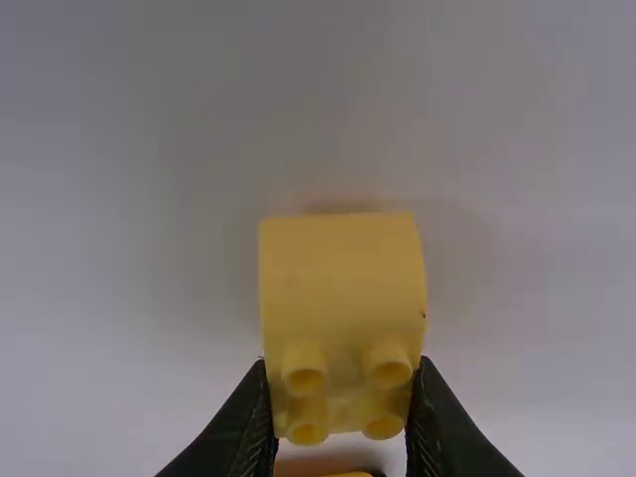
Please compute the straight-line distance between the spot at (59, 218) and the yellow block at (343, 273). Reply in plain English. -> Estimated: 67 millimeters.
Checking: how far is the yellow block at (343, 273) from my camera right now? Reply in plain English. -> 77 millimeters, roughly.
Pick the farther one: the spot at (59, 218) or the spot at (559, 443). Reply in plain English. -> The spot at (559, 443).
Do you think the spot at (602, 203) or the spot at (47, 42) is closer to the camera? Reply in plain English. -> The spot at (47, 42) is in front.
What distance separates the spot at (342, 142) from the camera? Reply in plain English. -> Looks like 84 millimeters.
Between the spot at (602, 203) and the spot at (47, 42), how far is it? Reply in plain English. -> Close to 127 millimeters.
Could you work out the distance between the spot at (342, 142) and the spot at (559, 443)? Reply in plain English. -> Approximately 152 millimeters.
